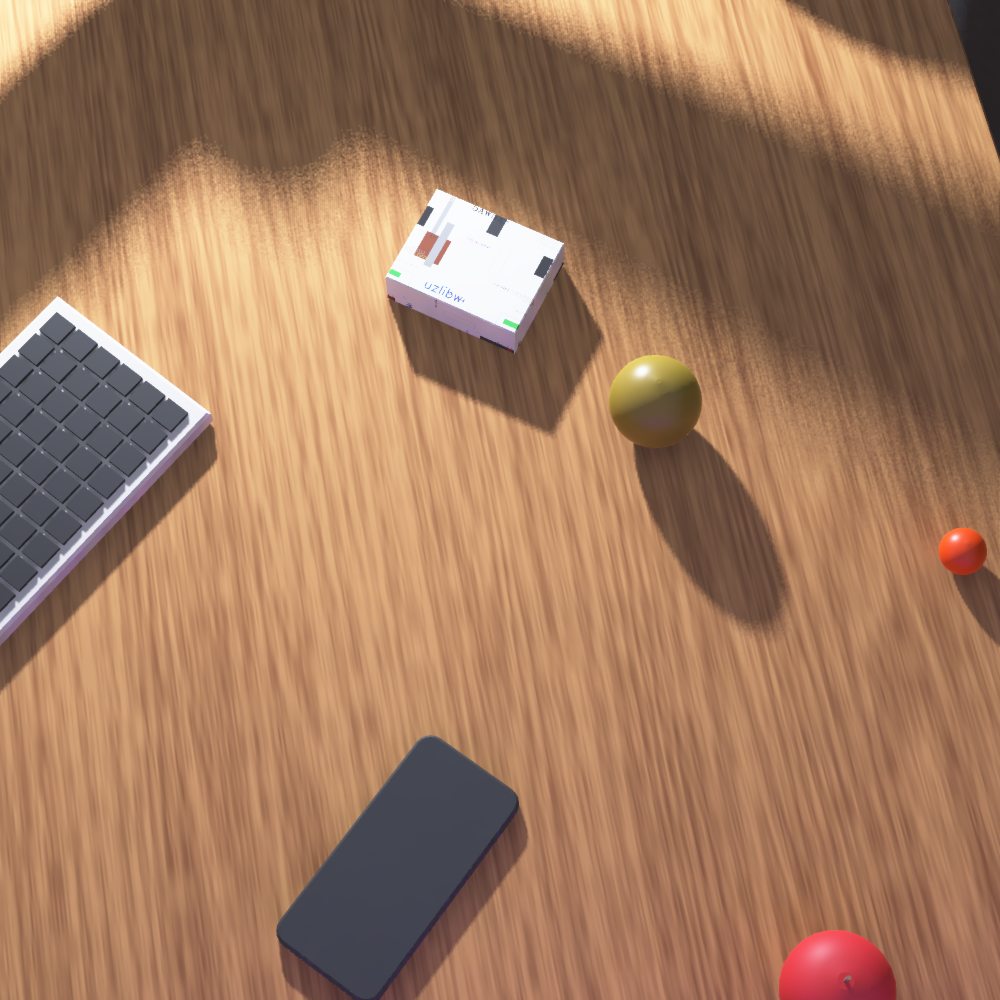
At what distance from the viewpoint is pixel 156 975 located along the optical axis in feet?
3.70

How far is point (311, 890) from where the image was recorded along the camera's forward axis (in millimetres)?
1138

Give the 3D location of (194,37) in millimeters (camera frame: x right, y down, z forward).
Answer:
(-206, -312, 1367)

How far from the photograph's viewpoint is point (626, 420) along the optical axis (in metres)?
1.22

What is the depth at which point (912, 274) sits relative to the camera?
1.30 m

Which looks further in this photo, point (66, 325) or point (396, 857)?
point (66, 325)

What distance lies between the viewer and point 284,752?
117.7 cm

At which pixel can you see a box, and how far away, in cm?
(475, 271), 126.6 cm

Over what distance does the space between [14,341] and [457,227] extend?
28.6cm

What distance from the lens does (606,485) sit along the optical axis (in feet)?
4.07

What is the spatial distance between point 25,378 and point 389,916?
0.40 meters

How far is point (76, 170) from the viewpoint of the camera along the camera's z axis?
1.33m

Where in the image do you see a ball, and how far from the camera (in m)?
(655, 401), 1.204 m

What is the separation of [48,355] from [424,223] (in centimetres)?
24.9

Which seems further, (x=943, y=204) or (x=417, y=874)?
(x=943, y=204)

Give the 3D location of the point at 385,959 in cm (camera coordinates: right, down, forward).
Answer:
(-6.4, 25.5, 112.4)

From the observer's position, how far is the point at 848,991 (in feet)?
3.50

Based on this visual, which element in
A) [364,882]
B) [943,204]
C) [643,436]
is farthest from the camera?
[943,204]

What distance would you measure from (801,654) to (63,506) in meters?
0.45
